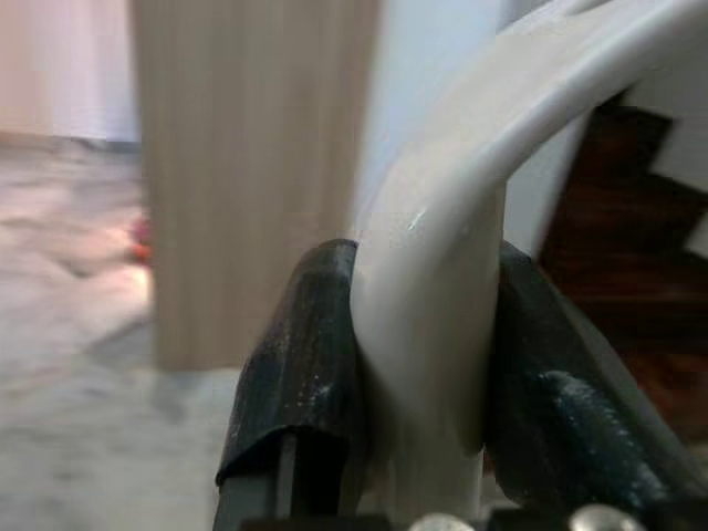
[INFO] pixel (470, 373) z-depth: 6.3 cm
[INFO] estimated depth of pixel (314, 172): 98.9 cm
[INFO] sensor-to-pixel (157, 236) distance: 100.5 cm
